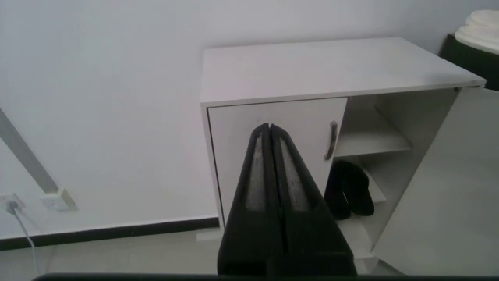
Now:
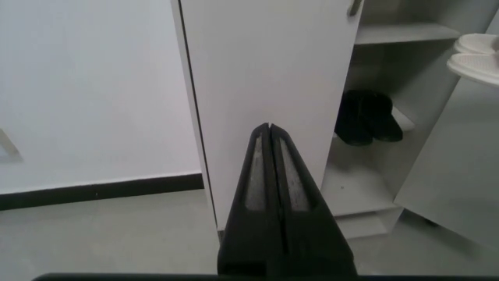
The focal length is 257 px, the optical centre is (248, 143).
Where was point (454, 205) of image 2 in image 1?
[412, 261]
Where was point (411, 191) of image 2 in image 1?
[382, 247]
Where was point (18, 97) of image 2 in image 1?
[81, 169]
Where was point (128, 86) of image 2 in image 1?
[164, 160]
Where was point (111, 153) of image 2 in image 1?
[147, 204]
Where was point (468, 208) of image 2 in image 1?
[422, 265]
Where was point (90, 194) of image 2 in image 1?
[127, 232]
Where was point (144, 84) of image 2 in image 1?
[177, 159]
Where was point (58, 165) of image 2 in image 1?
[105, 212]
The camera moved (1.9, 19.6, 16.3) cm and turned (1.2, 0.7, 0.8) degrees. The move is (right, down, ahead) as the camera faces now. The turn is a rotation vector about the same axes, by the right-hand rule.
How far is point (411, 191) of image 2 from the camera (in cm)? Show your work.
In image 1: (382, 247)
Lens distortion: small
Corrected for the turn = (382, 247) rotated by (-1.2, -0.7, -0.8) degrees = (381, 251)
Shift in y = 251 − 191 = 60 px
Pixels from centre = 251 − 143 = 108 px
Depth = (focal length × move down − pixels from centre × move ahead) / shift = (257 × 19.6 − 108 × 16.3) / 60 = (5037.2 − 1760.4) / 60 = 3276.8 / 60 = 54.6 cm
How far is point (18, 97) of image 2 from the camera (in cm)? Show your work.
In image 1: (81, 169)
Lens distortion: small
Corrected for the turn = (81, 169) rotated by (-1.2, -0.7, -0.8) degrees = (77, 177)
Shift in y = 177 − 97 = 80 px
Pixels from centre = 177 − 143 = 34 px
Depth = (focal length × move down − pixels from centre × move ahead) / shift = (257 × 19.6 − 34 × 16.3) / 80 = (5037.2 − 554.2) / 80 = 4483 / 80 = 56.0 cm
